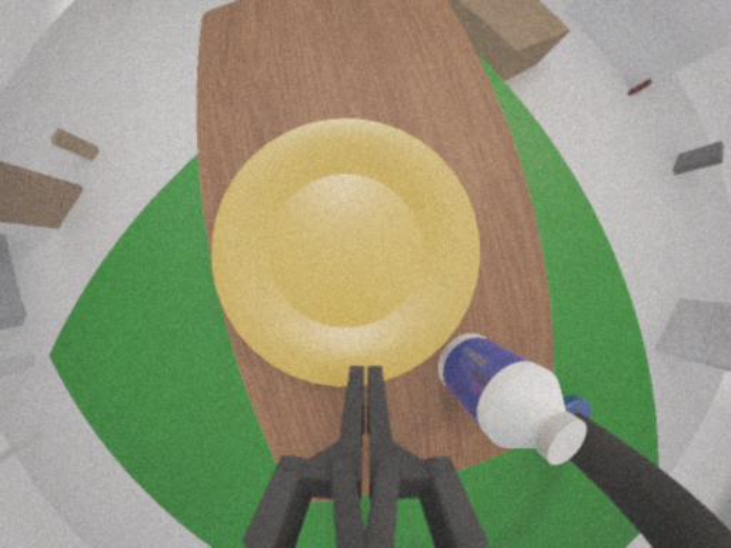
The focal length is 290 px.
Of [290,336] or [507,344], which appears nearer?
[290,336]

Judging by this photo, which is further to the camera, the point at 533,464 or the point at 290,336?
the point at 533,464

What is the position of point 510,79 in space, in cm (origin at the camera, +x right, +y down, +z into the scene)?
(76.8, -103.3, 113.3)

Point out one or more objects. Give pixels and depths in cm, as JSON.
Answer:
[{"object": "plate", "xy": [344, 250], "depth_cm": 25.5}, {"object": "bottle", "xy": [510, 397], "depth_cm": 15.2}]

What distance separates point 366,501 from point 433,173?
37.3cm

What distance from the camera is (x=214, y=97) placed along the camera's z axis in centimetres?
24.5

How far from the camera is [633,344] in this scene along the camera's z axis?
291mm

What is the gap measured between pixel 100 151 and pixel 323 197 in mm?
1725

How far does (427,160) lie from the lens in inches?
9.68

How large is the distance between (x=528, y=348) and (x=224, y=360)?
323mm

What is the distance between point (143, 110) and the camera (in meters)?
1.011

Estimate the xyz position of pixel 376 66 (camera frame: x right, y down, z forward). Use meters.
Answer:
(0.012, -0.227, 0.256)

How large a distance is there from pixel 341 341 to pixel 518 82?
1638 mm

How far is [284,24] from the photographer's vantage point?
0.809 feet

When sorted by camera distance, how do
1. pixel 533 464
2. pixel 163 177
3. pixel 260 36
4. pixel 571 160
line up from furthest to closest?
1. pixel 571 160
2. pixel 163 177
3. pixel 533 464
4. pixel 260 36

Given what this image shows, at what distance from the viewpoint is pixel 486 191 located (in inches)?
10.50

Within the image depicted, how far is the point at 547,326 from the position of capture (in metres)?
0.276

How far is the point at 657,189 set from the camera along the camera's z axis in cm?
123.2
